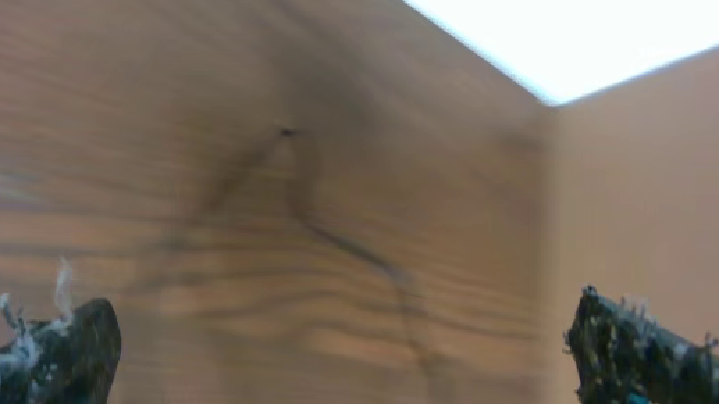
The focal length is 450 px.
Depth reading at the point at (x=657, y=100)?
[A] 48.3 cm
[B] 105.3 cm
[C] 22.2 cm
A
So which is further, the point at (x=477, y=310) or the point at (x=284, y=120)?
[A] the point at (x=477, y=310)
[B] the point at (x=284, y=120)
A
camera to the point at (x=75, y=160) distance pls
[A] 53.2 cm
[B] 221.4 cm
[C] 108.5 cm
[D] 26.1 cm
D
Hey, which is nearer the camera, the point at (x=102, y=170) or the point at (x=515, y=238)?
[A] the point at (x=515, y=238)
[B] the point at (x=102, y=170)
B
camera to the point at (x=241, y=121) distance pls
[A] 72.5 cm
[B] 32.5 cm
[C] 21.7 cm
[D] 48.5 cm
B
